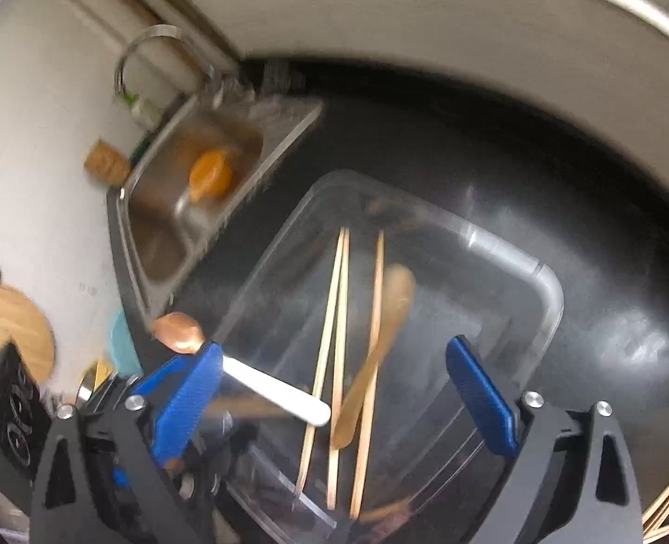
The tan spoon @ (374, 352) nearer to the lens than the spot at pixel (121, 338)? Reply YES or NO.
YES
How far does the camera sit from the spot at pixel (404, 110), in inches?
The z-distance from the camera to the spot at pixel (404, 110) is 10.9 inches.
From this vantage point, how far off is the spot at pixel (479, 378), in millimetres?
The range from the camera to the spot at pixel (479, 378) is 81 millimetres.
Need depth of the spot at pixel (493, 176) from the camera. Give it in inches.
The spot at pixel (493, 176) is at a depth of 8.5 inches.
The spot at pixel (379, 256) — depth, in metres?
Measured from the camera, the spot at pixel (379, 256) is 0.234 metres away.
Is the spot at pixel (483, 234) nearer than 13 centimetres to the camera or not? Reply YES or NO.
NO
